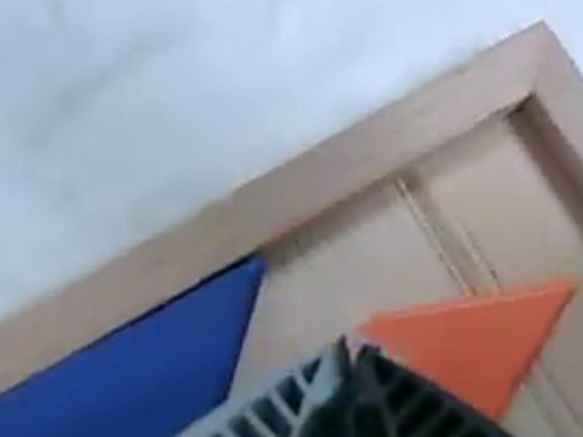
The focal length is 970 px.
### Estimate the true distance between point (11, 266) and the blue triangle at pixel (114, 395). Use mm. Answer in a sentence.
From point (11, 266) to the blue triangle at pixel (114, 395) it is 26 millimeters.

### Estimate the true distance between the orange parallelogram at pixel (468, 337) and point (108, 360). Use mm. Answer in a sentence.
From the orange parallelogram at pixel (468, 337) to point (108, 360) it is 57 millimeters.

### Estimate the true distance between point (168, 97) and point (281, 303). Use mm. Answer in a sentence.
From point (168, 97) to point (281, 303) it is 39 millimeters.

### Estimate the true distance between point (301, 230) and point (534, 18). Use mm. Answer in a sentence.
From point (301, 230) to point (534, 18) it is 58 millimeters.

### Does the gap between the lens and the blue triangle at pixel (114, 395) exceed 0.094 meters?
yes

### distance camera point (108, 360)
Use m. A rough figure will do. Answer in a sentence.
In camera coordinates, point (108, 360) has a depth of 0.15 meters.

